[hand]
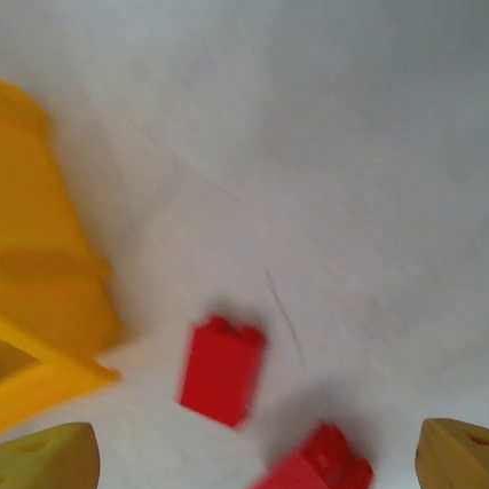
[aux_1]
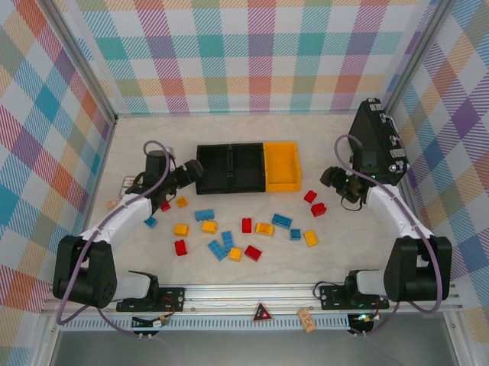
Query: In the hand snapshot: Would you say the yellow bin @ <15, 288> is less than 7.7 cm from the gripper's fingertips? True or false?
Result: False
